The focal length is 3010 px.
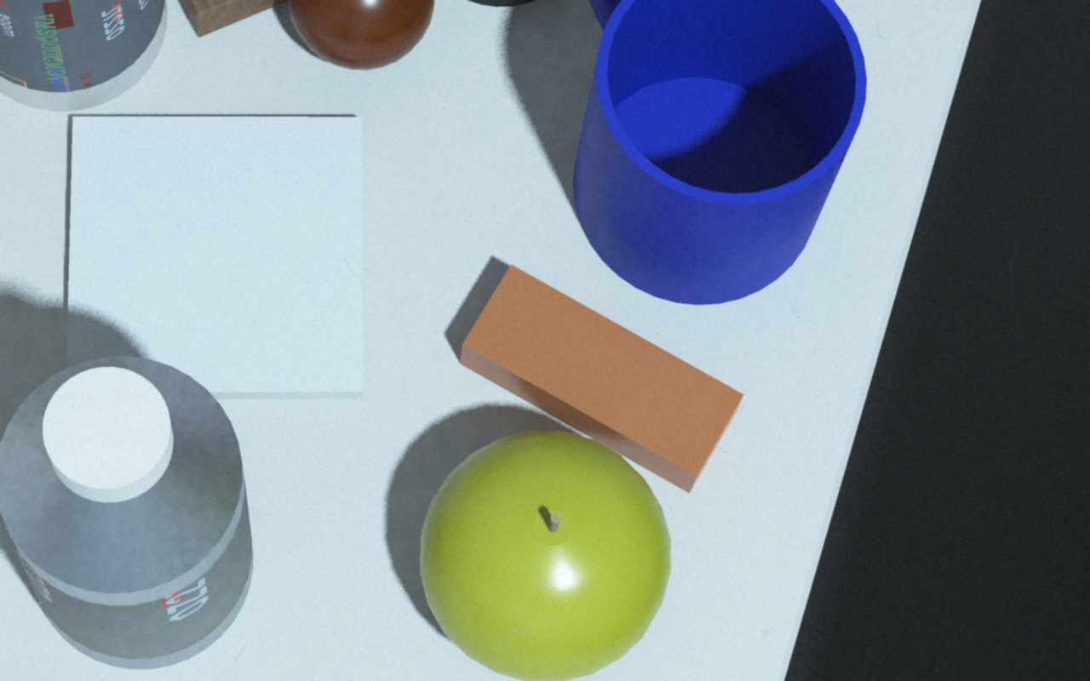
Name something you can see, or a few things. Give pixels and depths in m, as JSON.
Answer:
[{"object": "block", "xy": [599, 378], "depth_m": 0.849}, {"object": "bottle", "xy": [129, 510], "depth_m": 0.728}]

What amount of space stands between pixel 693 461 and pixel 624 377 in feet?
0.102

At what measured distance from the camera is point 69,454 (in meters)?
0.711

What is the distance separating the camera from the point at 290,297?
863mm

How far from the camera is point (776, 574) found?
0.855 meters

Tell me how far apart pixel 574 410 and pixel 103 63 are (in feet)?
0.547

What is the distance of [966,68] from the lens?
179.2cm

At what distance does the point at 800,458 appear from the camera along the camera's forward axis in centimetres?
86.6

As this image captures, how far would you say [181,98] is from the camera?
2.910 feet

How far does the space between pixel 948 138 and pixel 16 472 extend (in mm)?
1110

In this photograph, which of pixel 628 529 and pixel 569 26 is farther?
pixel 569 26

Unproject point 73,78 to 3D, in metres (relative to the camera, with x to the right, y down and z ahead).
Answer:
(-0.135, -0.075, 0.861)

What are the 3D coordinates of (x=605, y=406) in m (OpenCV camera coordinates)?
(0.017, 0.019, 0.847)

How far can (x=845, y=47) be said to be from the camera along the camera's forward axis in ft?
2.679

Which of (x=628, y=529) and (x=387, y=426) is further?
(x=387, y=426)

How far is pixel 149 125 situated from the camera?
2.874 ft

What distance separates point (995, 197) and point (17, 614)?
1.030 metres
